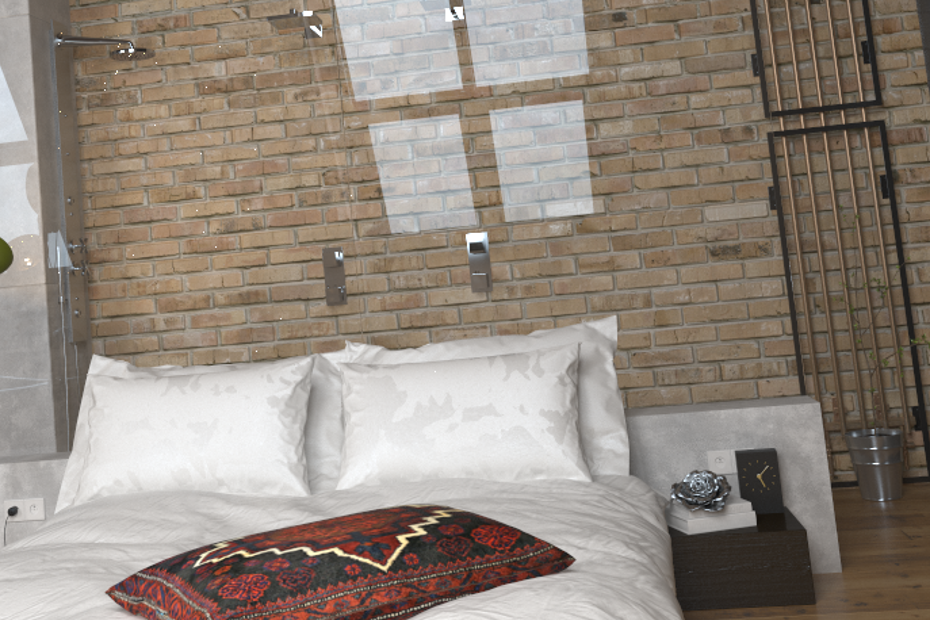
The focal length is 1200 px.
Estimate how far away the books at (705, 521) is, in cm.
344.3
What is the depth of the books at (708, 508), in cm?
344.6
